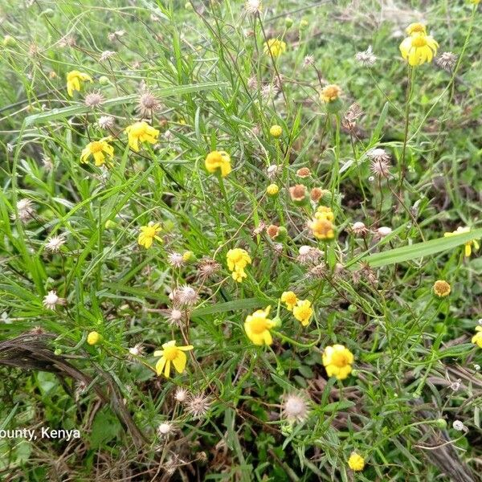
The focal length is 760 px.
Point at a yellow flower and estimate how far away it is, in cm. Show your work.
Location: (418, 49)
Edges: (400, 51), (438, 45)
Size in pixels = √((438 − 400)² + (51 − 45)²) = 38 px
Physical size ≈ 2.2 cm
Depth = focal length × physical size ÷ size in pixels = 760 × 2.2 ÷ 38 = 44.0 cm
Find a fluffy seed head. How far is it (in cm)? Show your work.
Location: (295, 408)
Edges: (287, 394), (301, 421)
Size in pixels = √((301 − 287)² + (421 − 394)²) = 30 px
Physical size ≈ 1.6 cm
Depth = focal length × physical size ÷ size in pixels = 760 × 1.6 ÷ 30 = 40.5 cm
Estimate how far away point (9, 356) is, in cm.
45.5
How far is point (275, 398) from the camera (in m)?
0.541
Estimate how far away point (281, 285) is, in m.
0.484
